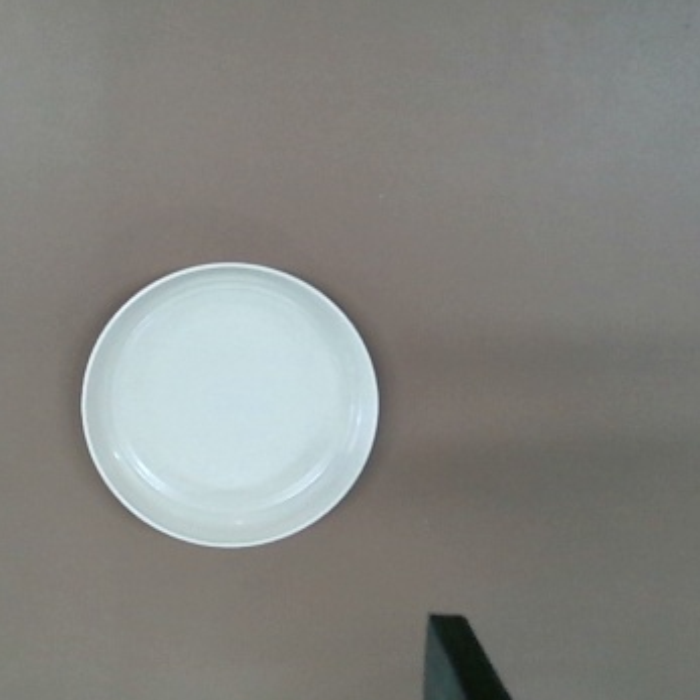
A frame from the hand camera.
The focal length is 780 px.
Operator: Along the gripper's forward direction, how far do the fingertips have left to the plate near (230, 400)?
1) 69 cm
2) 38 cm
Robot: 2) 38 cm
